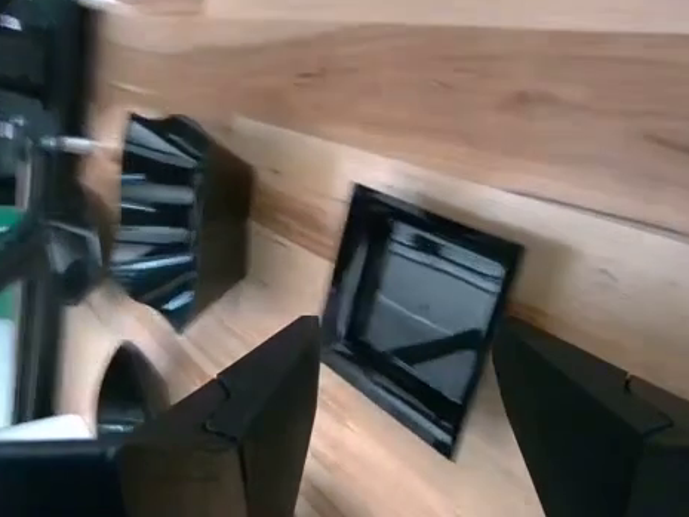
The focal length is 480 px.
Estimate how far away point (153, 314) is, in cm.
29.7
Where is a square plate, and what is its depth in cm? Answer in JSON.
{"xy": [421, 313], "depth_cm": 14.6}
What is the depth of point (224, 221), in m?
0.205
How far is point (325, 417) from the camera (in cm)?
19.0
